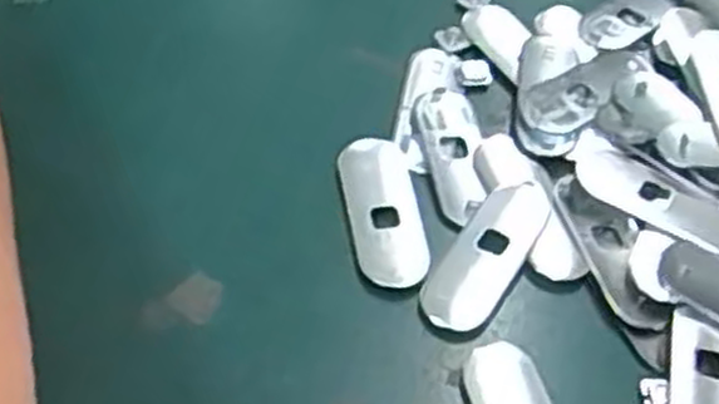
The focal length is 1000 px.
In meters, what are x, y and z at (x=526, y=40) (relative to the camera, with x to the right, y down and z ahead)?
(0.054, -0.052, 0.322)

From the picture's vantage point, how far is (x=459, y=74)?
1.027 feet

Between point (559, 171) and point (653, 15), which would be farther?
point (653, 15)

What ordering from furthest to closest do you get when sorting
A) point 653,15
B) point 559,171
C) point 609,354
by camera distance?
1. point 653,15
2. point 559,171
3. point 609,354

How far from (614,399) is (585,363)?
12mm

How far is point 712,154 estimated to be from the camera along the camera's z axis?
0.920 ft

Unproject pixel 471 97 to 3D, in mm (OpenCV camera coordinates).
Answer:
(35, -32, 310)

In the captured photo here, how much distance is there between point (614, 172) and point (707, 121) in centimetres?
3.3

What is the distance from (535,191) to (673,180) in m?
0.04

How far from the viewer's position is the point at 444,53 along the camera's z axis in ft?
1.04

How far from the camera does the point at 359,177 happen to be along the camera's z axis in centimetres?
28.3

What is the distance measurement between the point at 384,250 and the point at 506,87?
74mm

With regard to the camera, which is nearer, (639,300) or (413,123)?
(639,300)

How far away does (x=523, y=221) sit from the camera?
0.900ft

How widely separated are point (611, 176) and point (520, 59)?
0.06m

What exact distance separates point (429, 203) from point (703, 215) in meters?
0.07

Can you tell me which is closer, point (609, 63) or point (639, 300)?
point (639, 300)

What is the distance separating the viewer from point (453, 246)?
0.892 feet

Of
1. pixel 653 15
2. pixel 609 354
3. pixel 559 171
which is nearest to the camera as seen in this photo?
pixel 609 354

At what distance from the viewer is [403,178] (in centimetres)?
28.7

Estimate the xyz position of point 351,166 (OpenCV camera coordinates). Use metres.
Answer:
(-0.002, -0.010, 0.288)

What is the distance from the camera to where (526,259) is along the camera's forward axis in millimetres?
270

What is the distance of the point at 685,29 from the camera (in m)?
0.32
